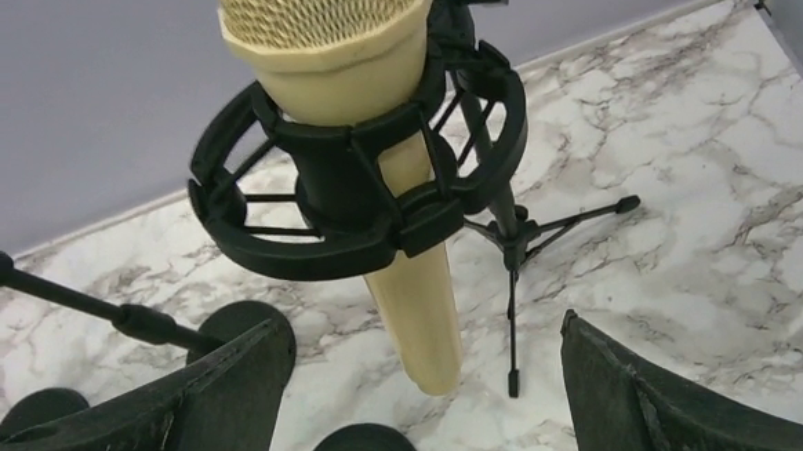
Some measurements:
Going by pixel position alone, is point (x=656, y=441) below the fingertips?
Yes.
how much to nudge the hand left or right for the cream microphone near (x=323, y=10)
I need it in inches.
Left by 0.7 inches.
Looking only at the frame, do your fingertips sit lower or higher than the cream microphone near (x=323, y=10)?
Lower.
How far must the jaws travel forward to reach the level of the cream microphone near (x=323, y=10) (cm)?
Approximately 2.9 centimetres.
